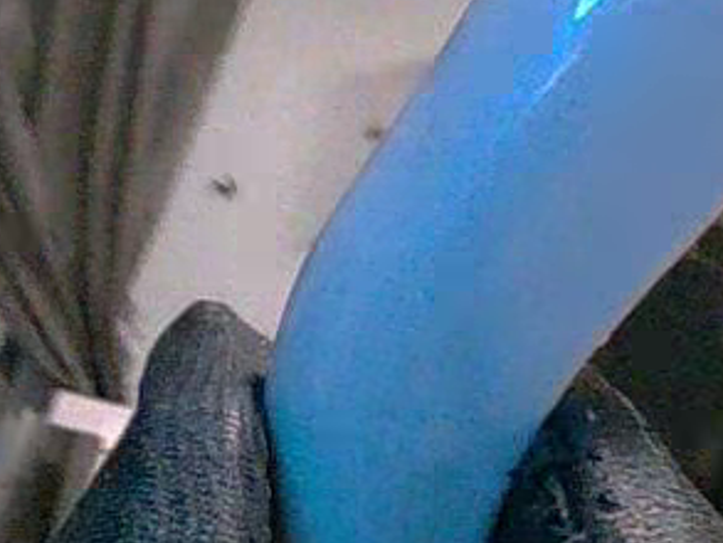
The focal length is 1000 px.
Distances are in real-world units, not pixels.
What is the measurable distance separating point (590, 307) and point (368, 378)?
0.017 m

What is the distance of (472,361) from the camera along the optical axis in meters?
0.072

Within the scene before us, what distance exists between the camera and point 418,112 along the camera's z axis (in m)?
0.077

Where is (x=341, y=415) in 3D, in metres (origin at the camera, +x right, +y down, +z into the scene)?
(-0.002, 0.011, 0.075)

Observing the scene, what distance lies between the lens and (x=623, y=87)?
2.70 inches

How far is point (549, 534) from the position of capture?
6.9 cm

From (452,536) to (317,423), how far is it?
0.044 ft

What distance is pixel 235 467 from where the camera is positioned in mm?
69

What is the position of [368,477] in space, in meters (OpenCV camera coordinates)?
(0.000, 0.015, 0.075)

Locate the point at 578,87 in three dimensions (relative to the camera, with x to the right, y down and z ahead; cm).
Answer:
(1.4, -1.2, 6.9)

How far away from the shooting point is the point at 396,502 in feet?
0.246

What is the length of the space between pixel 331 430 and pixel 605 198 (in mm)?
26

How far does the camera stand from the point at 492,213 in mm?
71

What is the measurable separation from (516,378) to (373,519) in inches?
0.60

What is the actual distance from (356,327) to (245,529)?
0.018 metres

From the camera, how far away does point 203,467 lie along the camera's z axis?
0.067 meters

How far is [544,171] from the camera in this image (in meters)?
0.070
